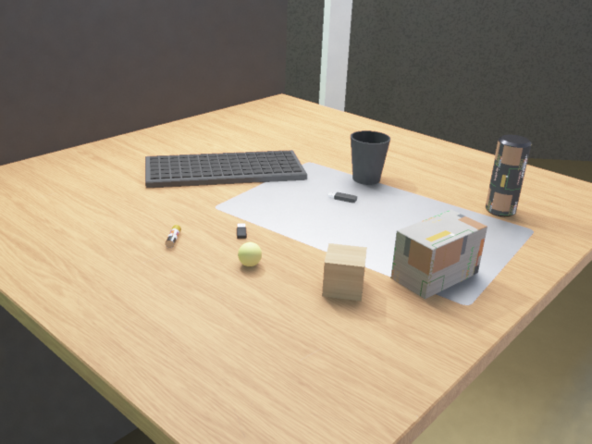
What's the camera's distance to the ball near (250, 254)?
About 86.9 cm.
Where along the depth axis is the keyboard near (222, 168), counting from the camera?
About 116.8 cm.
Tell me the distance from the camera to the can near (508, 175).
About 102.8 cm.
